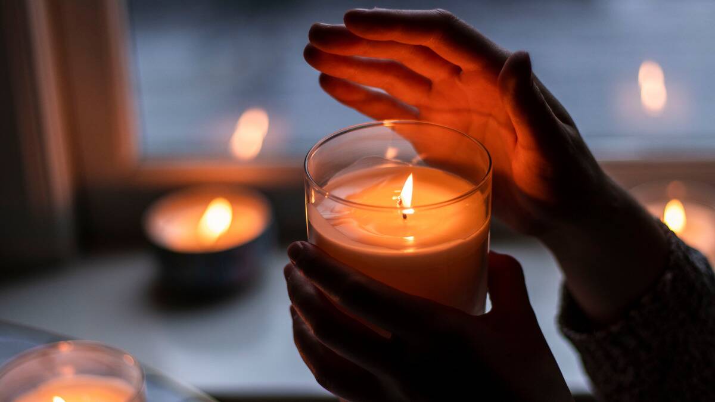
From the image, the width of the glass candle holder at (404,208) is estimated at 88 millimeters.
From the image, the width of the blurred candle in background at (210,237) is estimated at 78 millimeters.
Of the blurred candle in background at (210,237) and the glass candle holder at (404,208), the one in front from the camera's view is the glass candle holder.
